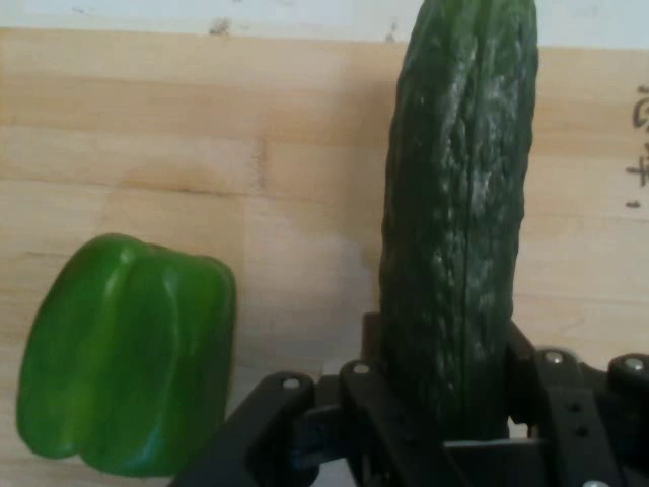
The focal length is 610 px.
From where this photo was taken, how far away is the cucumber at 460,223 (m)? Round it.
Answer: 0.15 metres
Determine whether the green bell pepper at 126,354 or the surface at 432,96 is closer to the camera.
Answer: the surface at 432,96
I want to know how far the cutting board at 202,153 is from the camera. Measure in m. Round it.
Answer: 0.27 metres
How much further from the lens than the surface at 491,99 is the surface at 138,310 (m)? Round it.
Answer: 0.06 metres
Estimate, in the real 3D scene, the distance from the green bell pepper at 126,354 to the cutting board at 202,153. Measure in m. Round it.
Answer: 0.10 metres
